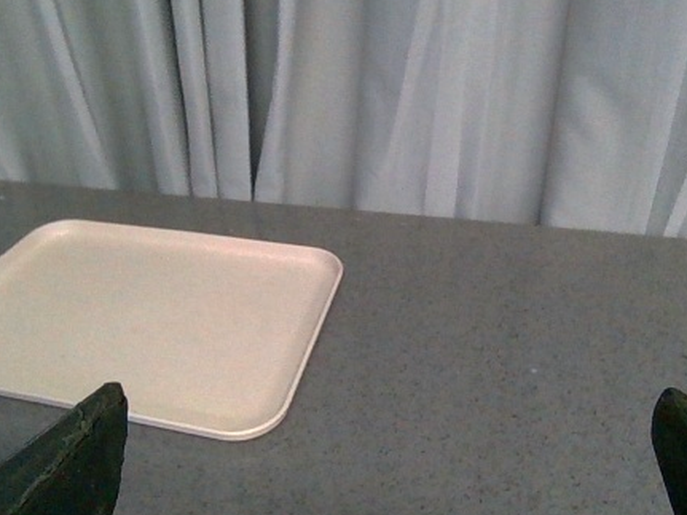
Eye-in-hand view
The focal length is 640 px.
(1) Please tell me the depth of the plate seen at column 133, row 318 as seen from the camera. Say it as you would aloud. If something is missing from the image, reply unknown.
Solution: Fifty-one centimetres
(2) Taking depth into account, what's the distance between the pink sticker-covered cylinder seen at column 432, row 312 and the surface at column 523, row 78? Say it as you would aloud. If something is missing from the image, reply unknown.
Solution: unknown
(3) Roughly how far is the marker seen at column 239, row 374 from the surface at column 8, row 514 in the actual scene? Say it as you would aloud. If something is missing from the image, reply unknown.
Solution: unknown
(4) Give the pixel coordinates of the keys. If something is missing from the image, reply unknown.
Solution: unknown
